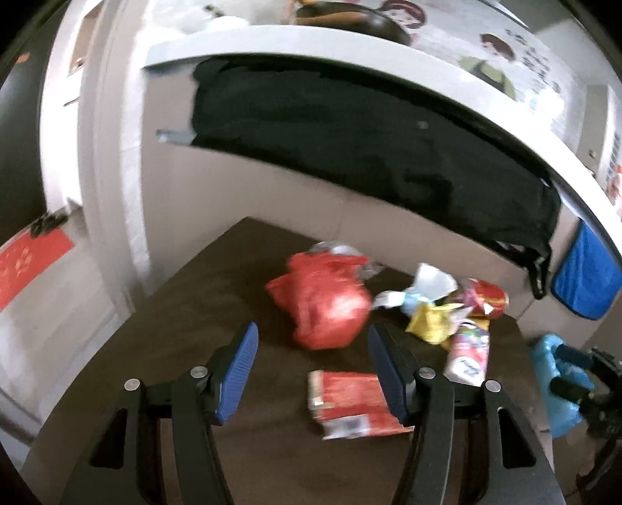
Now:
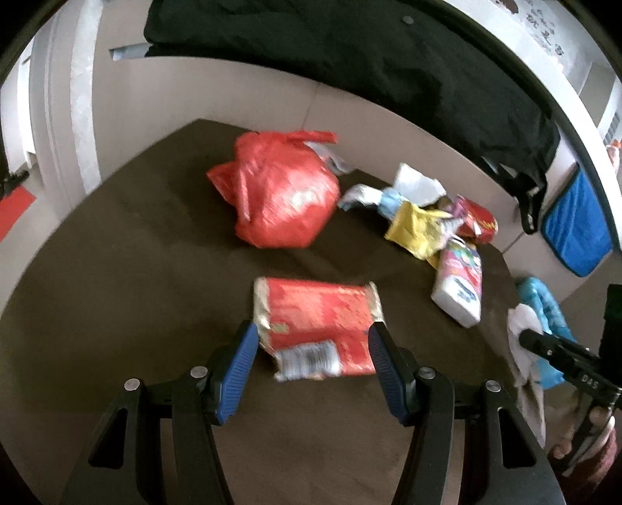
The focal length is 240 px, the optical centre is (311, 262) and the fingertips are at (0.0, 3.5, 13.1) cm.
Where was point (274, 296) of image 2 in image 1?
[324, 384]
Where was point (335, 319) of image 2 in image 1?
[369, 398]
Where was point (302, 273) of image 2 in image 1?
[345, 367]
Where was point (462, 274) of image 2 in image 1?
[468, 354]
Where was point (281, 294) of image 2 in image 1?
[329, 382]
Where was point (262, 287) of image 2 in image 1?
[315, 378]
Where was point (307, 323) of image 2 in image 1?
[348, 402]
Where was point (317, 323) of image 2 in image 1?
[356, 402]
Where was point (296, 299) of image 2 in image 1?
[340, 385]
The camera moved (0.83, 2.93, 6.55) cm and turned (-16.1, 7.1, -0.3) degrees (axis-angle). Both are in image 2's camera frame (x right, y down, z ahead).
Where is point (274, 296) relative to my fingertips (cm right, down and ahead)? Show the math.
In image 1: (324, 384)
Lens distortion: too large to triangulate
Estimated depth ≈ 14.2 cm
Right of the camera = (x − centre x) × depth / focal length = (274 − 311) × 14.2 / 240 = -2.2 cm
Down from the camera = (y − centre y) × depth / focal length = (296 − 262) × 14.2 / 240 = 2.0 cm
From the fingertips = (right, down, depth) − fingertips = (-2.2, 2.0, 14.2) − (0.0, 3.5, 13.1) = (-2.2, -1.5, 1.1) cm
Would closing now pinch that exact spot? no
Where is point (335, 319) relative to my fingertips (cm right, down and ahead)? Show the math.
In image 1: (369, 398)
Lens distortion: too large to triangulate
Estimated depth ≈ 14.6 cm
Right of the camera = (x − centre x) × depth / focal length = (335 − 311) × 14.6 / 240 = 1.5 cm
Down from the camera = (y − centre y) × depth / focal length = (319 − 262) × 14.6 / 240 = 3.5 cm
From the fingertips = (right, down, depth) − fingertips = (1.5, 3.5, 14.6) − (0.0, 3.5, 13.1) = (1.5, 0.0, 1.5) cm
Would closing now pinch that exact spot? maybe
